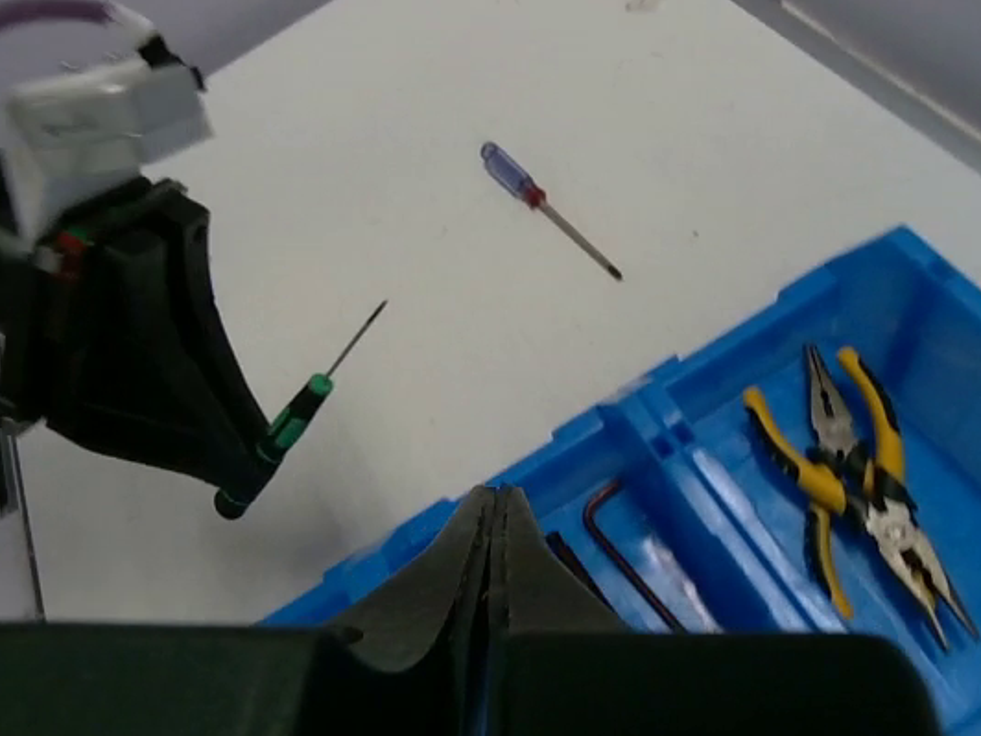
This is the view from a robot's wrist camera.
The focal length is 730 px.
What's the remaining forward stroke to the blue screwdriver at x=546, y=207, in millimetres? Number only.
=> 392
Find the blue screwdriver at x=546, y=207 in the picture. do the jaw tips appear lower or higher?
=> lower
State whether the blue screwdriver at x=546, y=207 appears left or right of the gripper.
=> right
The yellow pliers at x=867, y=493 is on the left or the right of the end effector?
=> right
